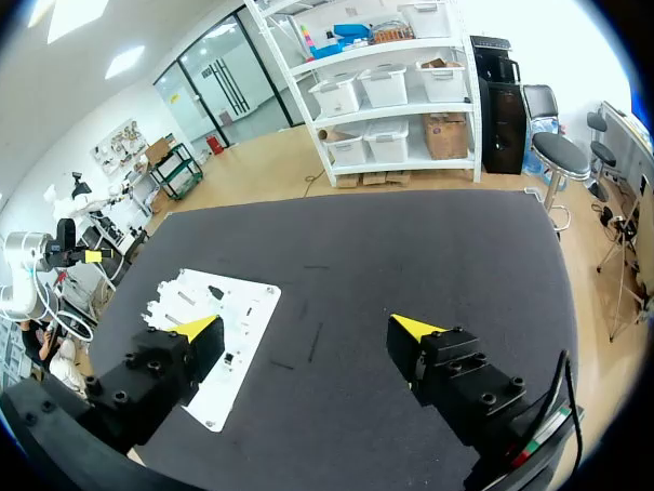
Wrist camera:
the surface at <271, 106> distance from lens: 273.8 cm
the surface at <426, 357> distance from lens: 7.3 cm
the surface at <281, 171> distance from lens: 210.9 cm
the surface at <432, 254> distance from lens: 31.1 cm
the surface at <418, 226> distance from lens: 35.2 cm
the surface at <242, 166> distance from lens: 259.2 cm
